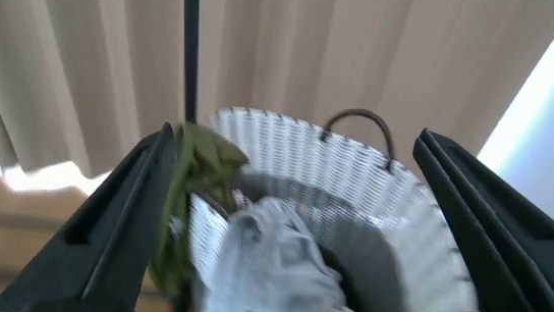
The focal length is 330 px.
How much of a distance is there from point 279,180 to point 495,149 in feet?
1.945

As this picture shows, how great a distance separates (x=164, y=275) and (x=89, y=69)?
54.2 cm

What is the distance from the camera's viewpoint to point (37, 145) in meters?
0.898

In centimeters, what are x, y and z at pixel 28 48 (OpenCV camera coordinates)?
(-56.6, -24.4, 74.0)

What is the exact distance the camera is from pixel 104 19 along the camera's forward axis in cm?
71.2

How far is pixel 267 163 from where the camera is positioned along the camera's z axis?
0.708 m

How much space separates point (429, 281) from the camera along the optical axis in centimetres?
50.1

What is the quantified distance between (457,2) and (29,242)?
1152mm

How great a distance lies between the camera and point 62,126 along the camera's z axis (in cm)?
88.8

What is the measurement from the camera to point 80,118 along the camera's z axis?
0.849 m

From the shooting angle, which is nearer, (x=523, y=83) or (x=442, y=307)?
(x=442, y=307)

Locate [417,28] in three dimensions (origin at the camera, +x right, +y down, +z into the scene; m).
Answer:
(0.330, -0.300, 0.779)

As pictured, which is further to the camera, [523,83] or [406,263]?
[523,83]

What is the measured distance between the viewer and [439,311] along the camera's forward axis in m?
0.469

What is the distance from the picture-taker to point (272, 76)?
32.27 inches

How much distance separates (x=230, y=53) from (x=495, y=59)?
63.4cm

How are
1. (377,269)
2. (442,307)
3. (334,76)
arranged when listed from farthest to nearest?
(334,76), (377,269), (442,307)

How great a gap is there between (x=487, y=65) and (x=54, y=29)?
1002 millimetres

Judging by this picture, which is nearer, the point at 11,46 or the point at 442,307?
the point at 442,307

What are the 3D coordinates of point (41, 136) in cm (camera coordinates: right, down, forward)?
(-63.6, -5.3, 88.3)

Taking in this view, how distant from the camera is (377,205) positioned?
1.944 ft

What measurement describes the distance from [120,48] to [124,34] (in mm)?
39

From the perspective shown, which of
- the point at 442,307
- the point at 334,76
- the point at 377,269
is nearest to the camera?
the point at 442,307
